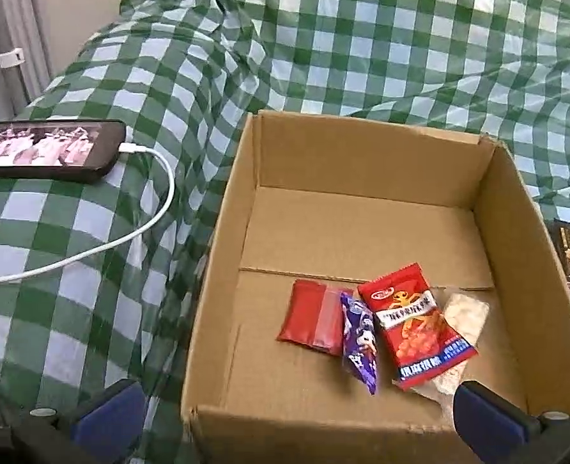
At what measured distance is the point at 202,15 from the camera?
648 mm

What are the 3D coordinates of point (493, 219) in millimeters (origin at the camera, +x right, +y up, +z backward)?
(224, 16, -479)

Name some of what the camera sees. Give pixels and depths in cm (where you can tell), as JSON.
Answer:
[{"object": "open cardboard box", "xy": [546, 251], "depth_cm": 36.5}, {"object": "purple packet", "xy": [359, 340], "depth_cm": 36.5}, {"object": "red packet", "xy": [312, 317], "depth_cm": 41.3}, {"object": "phone", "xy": [40, 150], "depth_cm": 36.5}, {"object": "white cable", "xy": [62, 263]}, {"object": "red printed snack bag", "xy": [414, 324], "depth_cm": 38.8}]

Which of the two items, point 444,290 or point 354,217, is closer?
point 444,290

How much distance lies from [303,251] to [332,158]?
0.372ft

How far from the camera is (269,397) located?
14.27 inches

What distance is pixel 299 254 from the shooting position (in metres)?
0.480

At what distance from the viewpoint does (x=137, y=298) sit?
384 mm

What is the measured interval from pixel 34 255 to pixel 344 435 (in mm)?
240

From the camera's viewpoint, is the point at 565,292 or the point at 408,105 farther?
the point at 408,105

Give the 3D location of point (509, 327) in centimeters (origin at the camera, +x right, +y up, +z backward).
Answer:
(21.4, -8.8, -41.1)

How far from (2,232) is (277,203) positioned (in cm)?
30.2

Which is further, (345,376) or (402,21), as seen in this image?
(402,21)

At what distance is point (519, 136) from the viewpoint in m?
0.664

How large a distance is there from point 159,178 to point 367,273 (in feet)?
0.729

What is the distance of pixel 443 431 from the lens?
244 mm

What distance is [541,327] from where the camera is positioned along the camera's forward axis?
352mm

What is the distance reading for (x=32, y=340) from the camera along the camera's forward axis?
0.269 meters
